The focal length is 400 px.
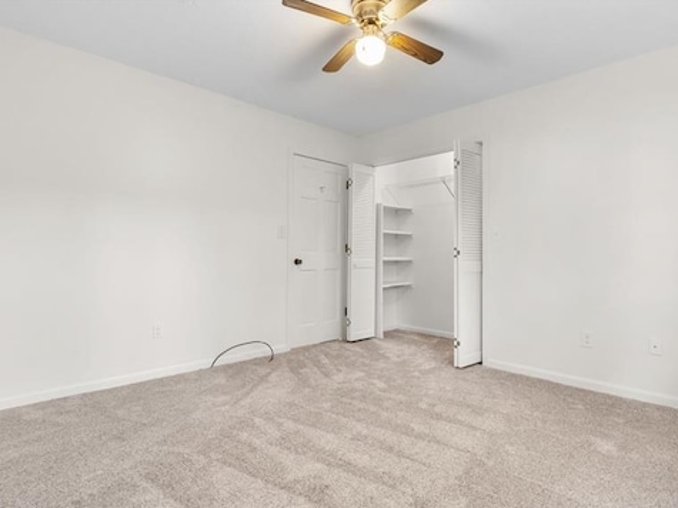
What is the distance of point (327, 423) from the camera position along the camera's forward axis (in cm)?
233

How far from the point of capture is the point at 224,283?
12.0 feet

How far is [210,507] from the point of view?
156 cm

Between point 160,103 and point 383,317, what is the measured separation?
3.40 m

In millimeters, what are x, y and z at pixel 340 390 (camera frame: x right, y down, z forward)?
(17, 985, 2914)

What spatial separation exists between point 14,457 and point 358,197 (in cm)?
358

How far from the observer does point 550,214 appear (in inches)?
125

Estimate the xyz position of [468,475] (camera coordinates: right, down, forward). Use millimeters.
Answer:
(573, 974, 1744)

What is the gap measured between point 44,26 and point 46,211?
1.16m

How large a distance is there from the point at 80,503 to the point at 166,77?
296cm

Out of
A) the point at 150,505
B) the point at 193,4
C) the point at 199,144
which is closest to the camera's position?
the point at 150,505

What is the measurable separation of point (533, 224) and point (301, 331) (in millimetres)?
2493

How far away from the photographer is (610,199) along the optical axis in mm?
2865

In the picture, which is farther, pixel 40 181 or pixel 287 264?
pixel 287 264

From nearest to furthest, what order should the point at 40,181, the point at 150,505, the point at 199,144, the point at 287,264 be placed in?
the point at 150,505, the point at 40,181, the point at 199,144, the point at 287,264

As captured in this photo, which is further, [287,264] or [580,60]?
[287,264]

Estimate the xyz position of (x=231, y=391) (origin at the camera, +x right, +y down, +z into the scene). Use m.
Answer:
(-0.76, 0.98, 2.91)

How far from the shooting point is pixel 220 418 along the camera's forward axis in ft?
7.94

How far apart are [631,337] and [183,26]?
3648mm

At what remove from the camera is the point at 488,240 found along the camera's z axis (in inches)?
140

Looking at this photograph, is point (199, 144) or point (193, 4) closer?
point (193, 4)

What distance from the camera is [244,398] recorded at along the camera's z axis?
277 centimetres

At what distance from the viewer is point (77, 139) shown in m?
2.90
